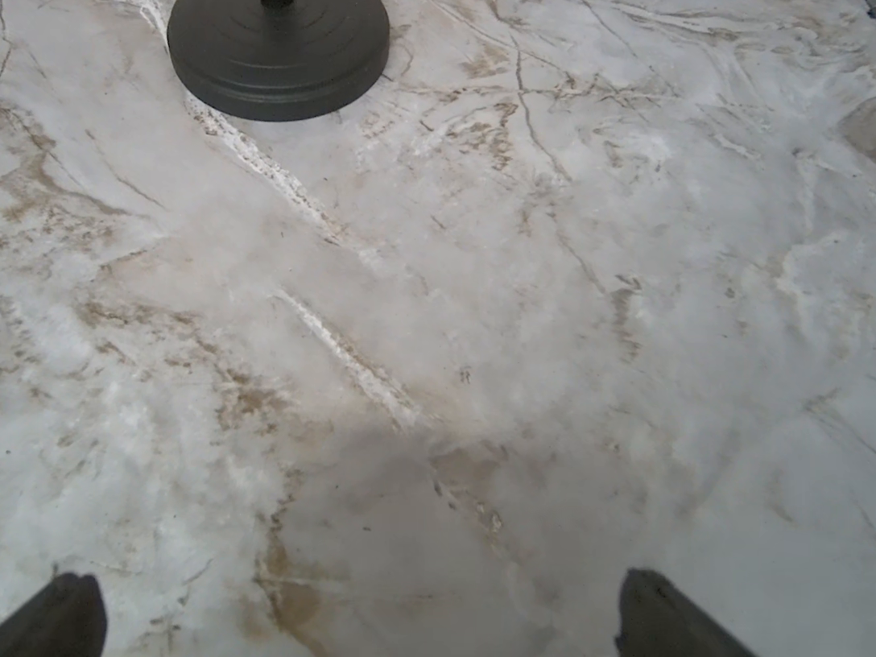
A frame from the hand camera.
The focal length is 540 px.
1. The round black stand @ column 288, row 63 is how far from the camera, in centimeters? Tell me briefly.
25.0 centimetres from the camera.
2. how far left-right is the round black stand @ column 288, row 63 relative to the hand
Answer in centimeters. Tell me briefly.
I'd say 3.6 centimetres left.
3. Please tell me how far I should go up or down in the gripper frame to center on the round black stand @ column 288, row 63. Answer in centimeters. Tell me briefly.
A correction of 6.3 centimetres up.
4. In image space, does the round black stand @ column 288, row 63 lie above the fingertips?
Yes.
